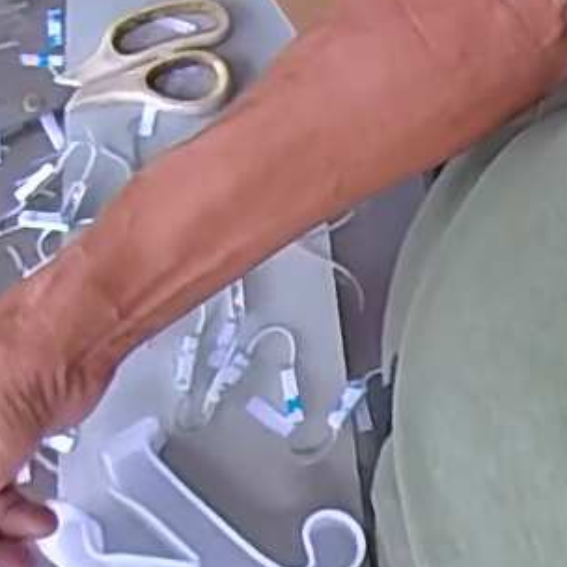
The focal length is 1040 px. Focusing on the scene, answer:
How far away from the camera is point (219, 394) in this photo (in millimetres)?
514

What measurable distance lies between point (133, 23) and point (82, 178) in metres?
0.10

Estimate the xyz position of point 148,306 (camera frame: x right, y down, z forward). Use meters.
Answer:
(-0.051, 0.008, 0.400)

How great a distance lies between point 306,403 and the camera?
513mm

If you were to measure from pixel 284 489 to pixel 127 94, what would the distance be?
0.23 meters

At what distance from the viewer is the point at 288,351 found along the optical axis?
1.722 ft

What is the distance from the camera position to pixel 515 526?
12.08 inches

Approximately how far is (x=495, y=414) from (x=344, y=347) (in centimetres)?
22.7

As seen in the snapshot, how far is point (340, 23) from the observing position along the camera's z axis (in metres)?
0.39

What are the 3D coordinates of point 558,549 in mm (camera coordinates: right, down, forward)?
(76, 72, 294)

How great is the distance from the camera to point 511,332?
1.015ft

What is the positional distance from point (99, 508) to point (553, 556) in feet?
0.82

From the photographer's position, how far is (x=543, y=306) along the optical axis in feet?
0.99

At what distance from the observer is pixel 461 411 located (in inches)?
12.84

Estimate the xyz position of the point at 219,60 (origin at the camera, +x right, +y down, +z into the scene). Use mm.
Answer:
(-36, -125, 574)

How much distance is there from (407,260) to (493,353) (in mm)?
138

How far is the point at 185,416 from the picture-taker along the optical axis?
517mm
